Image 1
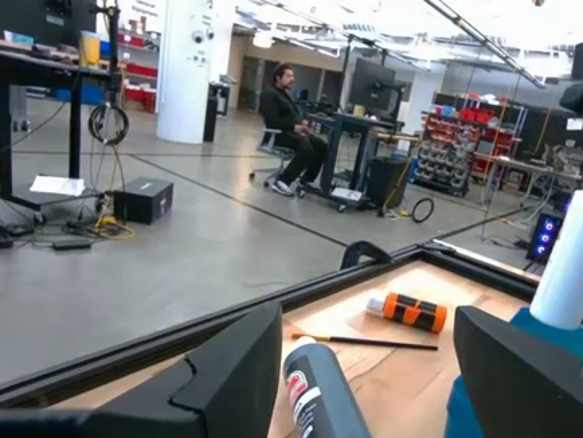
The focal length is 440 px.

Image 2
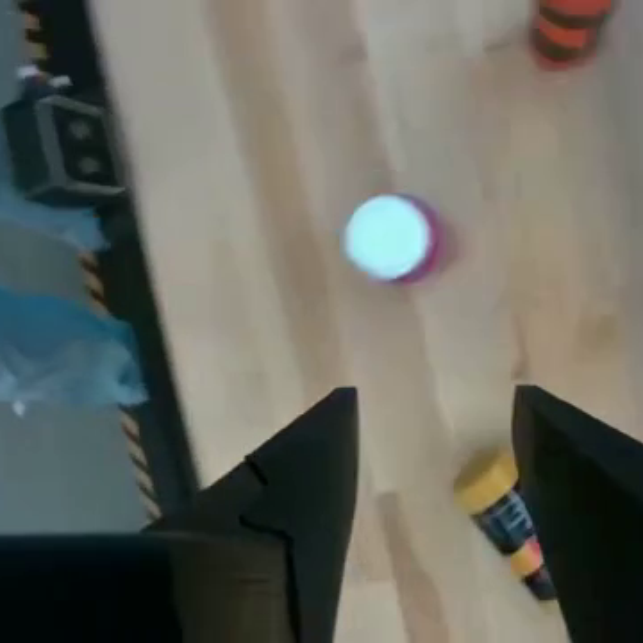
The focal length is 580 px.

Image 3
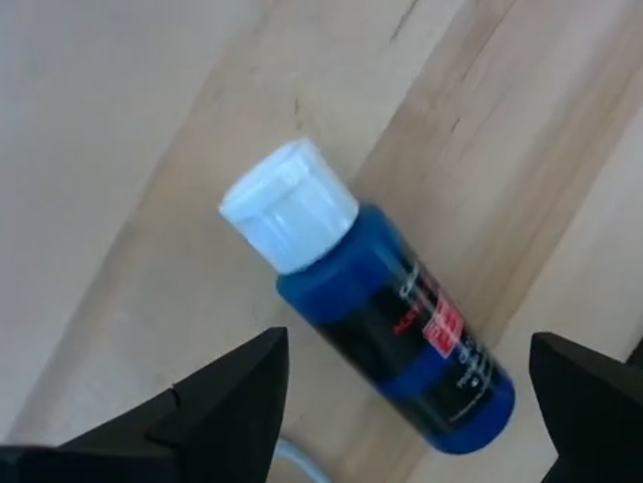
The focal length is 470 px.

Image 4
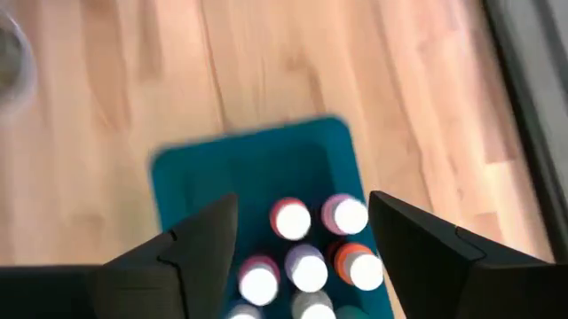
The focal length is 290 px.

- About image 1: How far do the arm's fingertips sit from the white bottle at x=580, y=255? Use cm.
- 38.5 centimetres
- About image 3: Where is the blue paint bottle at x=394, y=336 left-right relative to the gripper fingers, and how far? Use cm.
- 0.5 centimetres left
